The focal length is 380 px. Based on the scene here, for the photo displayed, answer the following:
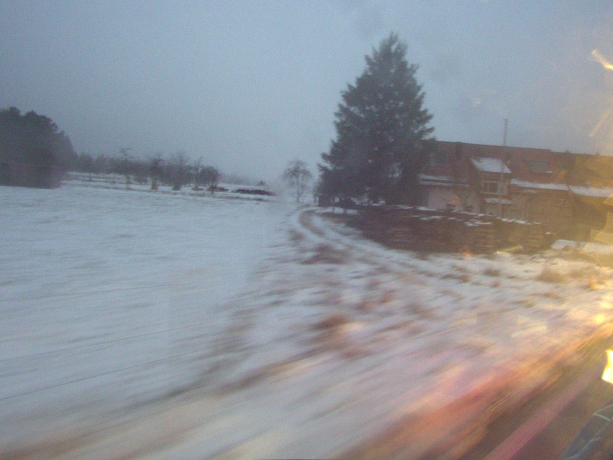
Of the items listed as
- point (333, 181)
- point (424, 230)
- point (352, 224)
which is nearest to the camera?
point (424, 230)

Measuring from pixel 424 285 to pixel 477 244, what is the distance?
32.7ft

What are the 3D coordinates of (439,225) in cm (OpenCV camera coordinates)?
(607, -17, 1749)

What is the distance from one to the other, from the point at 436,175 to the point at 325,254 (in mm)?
29634

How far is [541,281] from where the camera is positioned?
11.1 metres

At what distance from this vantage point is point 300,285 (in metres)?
8.52

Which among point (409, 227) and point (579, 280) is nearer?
point (579, 280)

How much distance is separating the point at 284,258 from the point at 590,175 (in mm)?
41098

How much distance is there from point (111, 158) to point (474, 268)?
2458 inches

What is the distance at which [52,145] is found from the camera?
6258 cm

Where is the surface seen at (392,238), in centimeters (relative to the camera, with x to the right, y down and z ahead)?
(402, 39, 1776)

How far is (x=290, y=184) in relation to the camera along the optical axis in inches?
2404

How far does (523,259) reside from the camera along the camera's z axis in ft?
55.5

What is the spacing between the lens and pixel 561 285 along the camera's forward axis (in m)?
9.99

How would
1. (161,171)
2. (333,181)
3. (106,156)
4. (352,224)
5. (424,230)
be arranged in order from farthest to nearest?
(161,171), (106,156), (333,181), (352,224), (424,230)

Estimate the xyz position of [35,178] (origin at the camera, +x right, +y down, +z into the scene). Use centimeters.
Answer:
(-3160, -582, 4376)

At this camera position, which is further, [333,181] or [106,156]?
[106,156]

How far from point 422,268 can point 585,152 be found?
3986 centimetres

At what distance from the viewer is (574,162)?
40176 millimetres

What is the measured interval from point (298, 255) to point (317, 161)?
27728 millimetres

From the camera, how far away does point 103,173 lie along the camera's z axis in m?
59.9

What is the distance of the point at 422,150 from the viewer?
3586 centimetres
